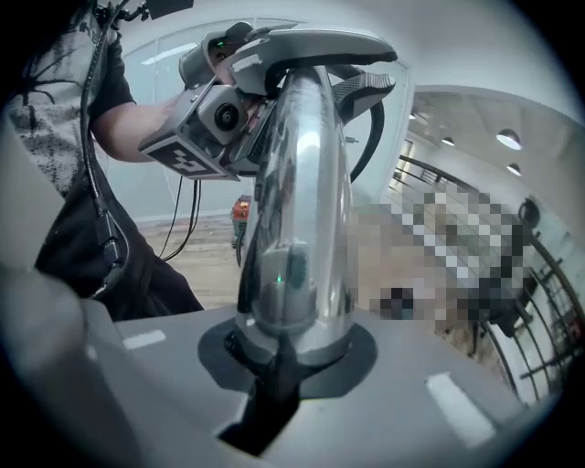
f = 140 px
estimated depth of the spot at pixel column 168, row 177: 1.22 m.
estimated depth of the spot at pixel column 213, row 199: 1.54 m.
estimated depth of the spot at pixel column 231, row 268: 1.08 m.
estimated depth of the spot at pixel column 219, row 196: 1.54 m.
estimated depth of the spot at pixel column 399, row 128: 1.37 m.
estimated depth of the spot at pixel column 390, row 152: 1.60 m.
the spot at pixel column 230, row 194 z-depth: 1.56 m.
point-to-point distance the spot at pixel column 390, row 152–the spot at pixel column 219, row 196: 2.40 m.
